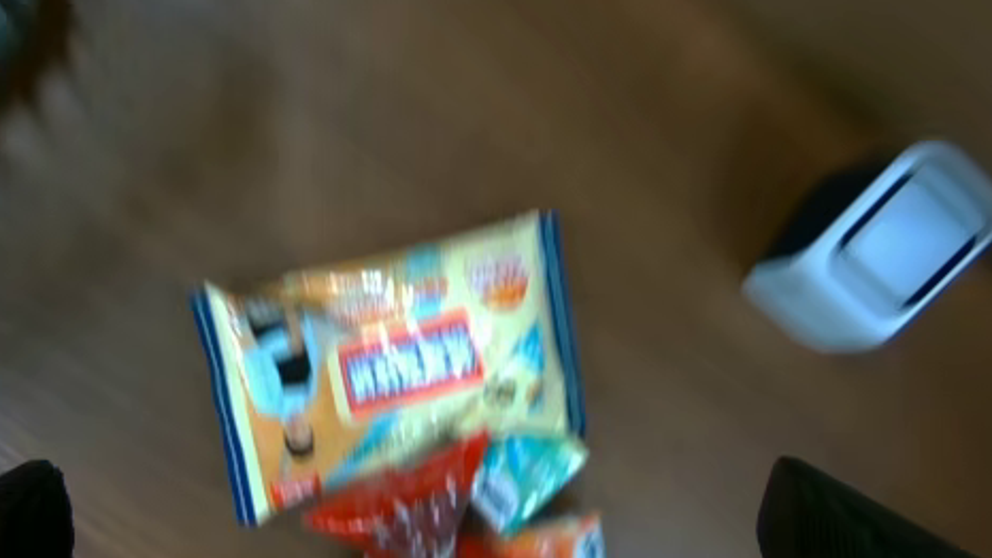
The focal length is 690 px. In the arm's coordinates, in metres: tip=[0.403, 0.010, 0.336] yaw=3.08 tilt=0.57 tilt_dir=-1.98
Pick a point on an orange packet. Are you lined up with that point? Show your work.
Orange packet: pixel (554, 552)
Spot straight below the gripper: (296, 349)
Gap right in the image ≈ 0.164 m
Gap up in the image ≈ -0.129 m
Image right, in the arm's axes = (cos(yaw), sin(yaw)) = (cos(3.08), sin(3.08)) = (-0.998, 0.062)
Image up, in the arm's axes = (-sin(yaw), cos(yaw)) = (-0.062, -0.998)
Move = gap right × image right + gap up × image up = 0.164 × (-0.998, 0.062) + (-0.129) × (-0.062, -0.998) = (-0.156, 0.139) m
New position = tip + move = (0.403, 0.010) + (-0.156, 0.139) = (0.247, 0.149) m
Distance to move = √((-0.156)² + 0.139²) = 0.209 m
Lined up (within 0.02 m)? 0.209 ≥ 0.02, so no
